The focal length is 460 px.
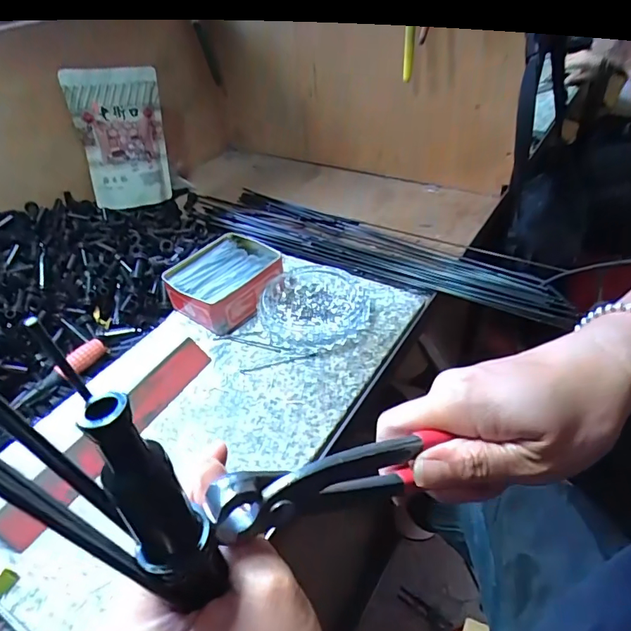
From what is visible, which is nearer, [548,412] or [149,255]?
[548,412]

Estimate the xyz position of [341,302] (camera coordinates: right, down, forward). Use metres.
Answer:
(0.031, -0.015, 0.552)

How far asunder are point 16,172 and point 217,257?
369mm

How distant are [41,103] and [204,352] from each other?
19.79 inches

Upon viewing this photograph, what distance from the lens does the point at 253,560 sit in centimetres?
16.6

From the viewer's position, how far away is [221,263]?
1.950 ft

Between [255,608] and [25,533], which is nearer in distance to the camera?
[255,608]

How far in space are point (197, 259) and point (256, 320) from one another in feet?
0.391

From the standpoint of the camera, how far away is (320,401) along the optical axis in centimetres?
45.8

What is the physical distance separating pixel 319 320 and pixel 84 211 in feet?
1.559

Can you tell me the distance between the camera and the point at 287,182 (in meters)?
1.047

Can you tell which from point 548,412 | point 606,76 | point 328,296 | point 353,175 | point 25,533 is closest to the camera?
point 548,412

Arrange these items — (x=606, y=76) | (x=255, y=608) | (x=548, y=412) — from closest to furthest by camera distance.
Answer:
(x=255, y=608), (x=548, y=412), (x=606, y=76)

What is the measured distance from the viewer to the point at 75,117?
0.737 m

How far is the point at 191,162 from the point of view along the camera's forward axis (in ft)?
3.495

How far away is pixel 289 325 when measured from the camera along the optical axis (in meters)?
0.524

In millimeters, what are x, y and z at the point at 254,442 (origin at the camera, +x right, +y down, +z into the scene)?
(-56, 117, 429)

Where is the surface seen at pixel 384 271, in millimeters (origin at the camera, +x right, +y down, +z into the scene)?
(93, -59, 624)

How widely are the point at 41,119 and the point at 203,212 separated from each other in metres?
0.275

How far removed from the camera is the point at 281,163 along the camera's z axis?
1.016 m

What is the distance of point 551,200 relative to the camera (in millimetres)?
834

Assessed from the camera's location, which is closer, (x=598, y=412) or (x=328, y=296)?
(x=598, y=412)

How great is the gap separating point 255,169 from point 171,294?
1.834 feet
